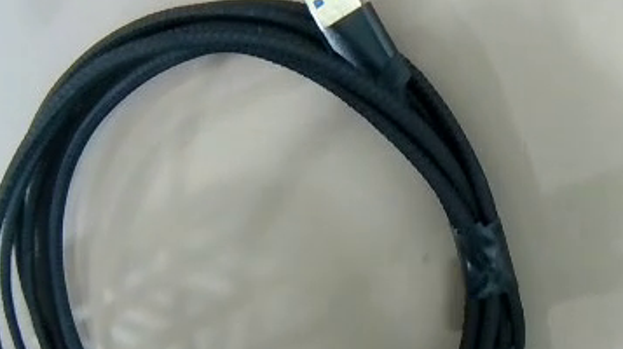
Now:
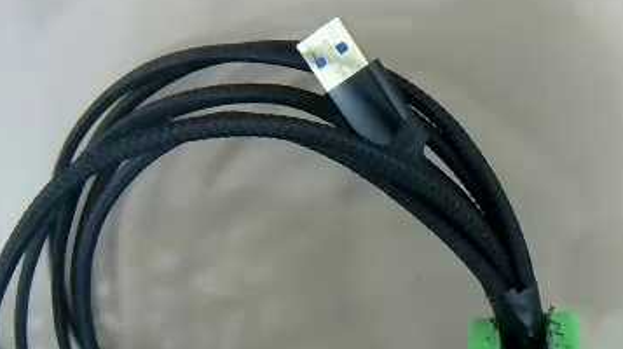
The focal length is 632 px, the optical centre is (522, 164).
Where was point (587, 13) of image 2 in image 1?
out of view
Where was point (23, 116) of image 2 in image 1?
[14, 125]
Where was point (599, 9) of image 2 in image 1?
out of view
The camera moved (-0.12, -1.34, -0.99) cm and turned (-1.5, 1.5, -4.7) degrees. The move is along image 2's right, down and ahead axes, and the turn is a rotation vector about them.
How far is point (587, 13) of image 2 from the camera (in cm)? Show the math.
Match in image 1: out of view, so can't triangulate
Depth ≈ 16.3 cm
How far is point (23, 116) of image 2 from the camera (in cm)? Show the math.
Match in image 1: (14, 125)
Lens distortion: too large to triangulate
Depth ≈ 15.4 cm
